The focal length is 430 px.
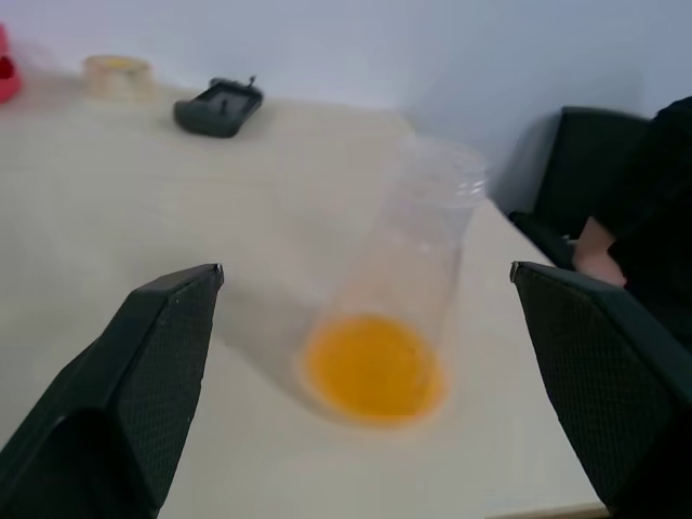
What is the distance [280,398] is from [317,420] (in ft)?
0.092

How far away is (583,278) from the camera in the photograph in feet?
0.276

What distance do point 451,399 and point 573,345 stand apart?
24.1 cm

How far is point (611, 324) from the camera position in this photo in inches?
2.65

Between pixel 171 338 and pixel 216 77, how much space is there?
81.8cm

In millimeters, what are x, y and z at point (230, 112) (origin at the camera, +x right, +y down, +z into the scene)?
(-161, -216, 622)

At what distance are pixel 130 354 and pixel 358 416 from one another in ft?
0.784

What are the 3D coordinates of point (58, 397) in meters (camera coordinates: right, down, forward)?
(-0.038, 0.018, 0.056)

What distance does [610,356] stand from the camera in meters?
0.067

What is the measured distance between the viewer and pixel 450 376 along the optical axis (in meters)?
0.314

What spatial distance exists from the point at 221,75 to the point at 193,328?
2.649 feet

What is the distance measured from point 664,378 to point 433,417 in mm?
246

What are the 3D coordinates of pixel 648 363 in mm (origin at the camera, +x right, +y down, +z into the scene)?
(45, 15, 61)

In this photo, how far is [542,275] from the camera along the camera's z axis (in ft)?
0.296

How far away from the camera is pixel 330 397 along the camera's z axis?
28.6 cm

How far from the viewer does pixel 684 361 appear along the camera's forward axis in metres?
0.061

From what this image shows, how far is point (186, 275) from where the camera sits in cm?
8.8

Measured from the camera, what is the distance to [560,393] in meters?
0.081
